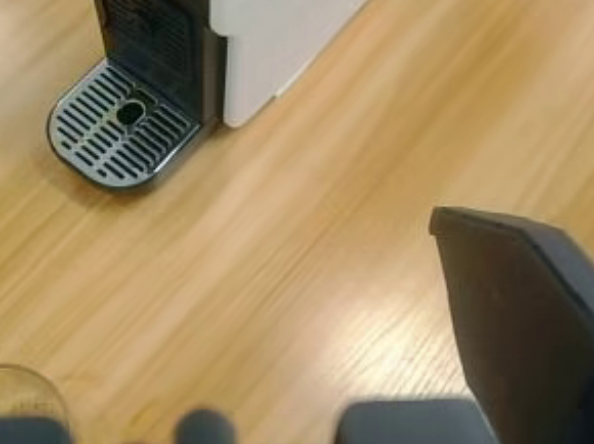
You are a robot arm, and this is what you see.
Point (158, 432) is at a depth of 0.332 m.
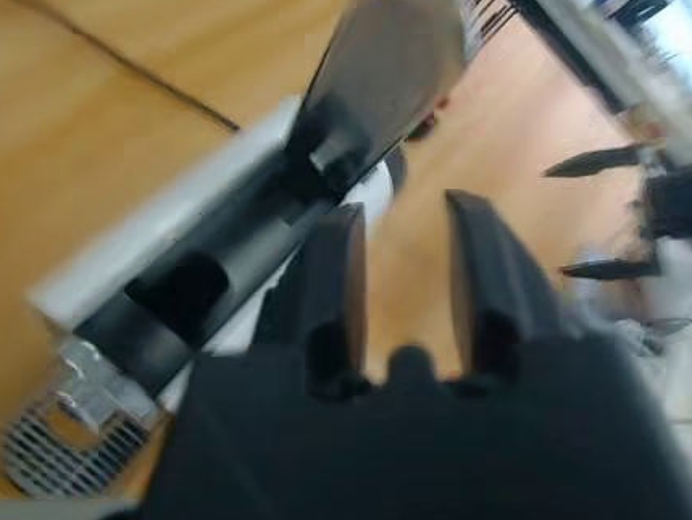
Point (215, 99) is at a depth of 0.523 m.
